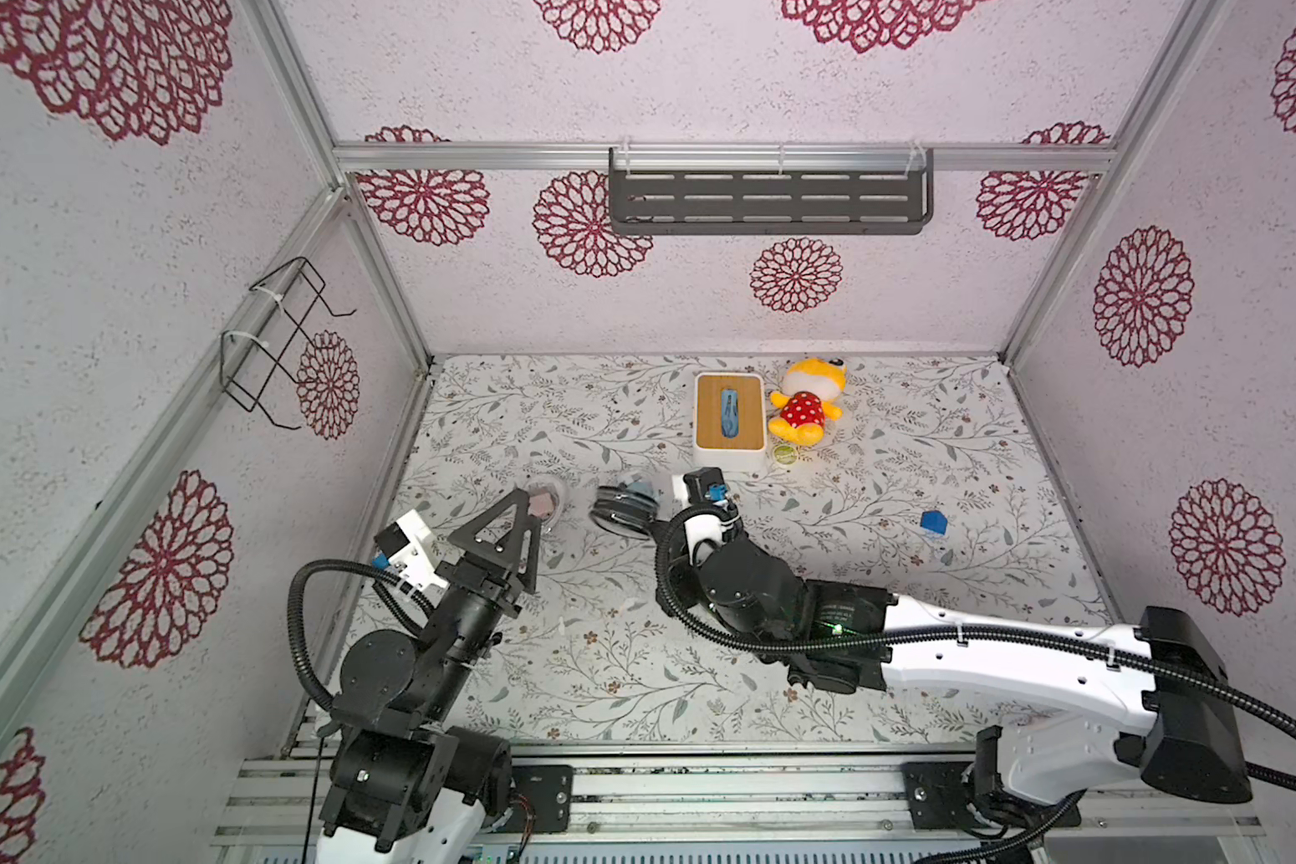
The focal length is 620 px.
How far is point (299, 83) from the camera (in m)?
0.84
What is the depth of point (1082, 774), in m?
0.55
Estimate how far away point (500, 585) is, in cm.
55.1
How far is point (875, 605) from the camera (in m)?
0.52
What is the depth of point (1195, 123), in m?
0.83
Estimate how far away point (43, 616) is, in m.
0.52
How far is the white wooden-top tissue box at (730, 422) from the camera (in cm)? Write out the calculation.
Edges: (693, 422), (767, 422)
Actual span ≈ 12.8 cm
Span in the image = 767 − 693 = 74 px
Distance from the camera = focal length × actual span ÷ span in the image = 620 × 12.8 ÷ 74 = 107.2 cm
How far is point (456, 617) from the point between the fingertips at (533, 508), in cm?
12.6
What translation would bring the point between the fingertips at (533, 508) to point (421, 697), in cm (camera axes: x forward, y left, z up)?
-13.8, 5.5, -13.1
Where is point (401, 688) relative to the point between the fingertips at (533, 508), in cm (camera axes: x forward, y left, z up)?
-17.5, 5.3, -10.8
